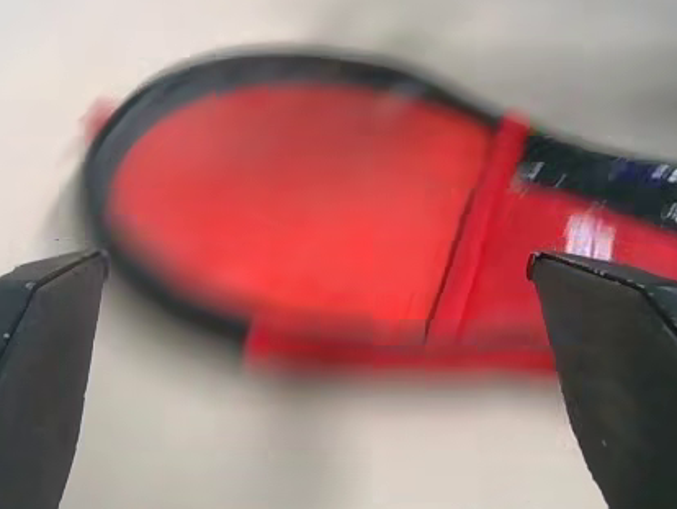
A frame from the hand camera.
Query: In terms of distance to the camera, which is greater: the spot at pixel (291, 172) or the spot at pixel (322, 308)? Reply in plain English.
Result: Comparing the spot at pixel (322, 308) and the spot at pixel (291, 172), the more distant object is the spot at pixel (291, 172).
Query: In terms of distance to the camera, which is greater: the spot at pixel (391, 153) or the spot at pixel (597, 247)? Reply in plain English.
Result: Comparing the spot at pixel (597, 247) and the spot at pixel (391, 153), the more distant object is the spot at pixel (391, 153).
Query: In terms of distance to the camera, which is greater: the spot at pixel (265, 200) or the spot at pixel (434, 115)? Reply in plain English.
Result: Comparing the spot at pixel (434, 115) and the spot at pixel (265, 200), the more distant object is the spot at pixel (434, 115).
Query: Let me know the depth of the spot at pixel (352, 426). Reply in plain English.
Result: The picture puts the spot at pixel (352, 426) at a depth of 7.6 inches.
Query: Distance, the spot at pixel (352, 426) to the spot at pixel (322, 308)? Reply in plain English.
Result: Taking depth into account, the spot at pixel (352, 426) and the spot at pixel (322, 308) are 1.5 inches apart.
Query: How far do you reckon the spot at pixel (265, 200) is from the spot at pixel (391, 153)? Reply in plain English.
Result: Taking depth into account, the spot at pixel (265, 200) and the spot at pixel (391, 153) are 2.4 inches apart.
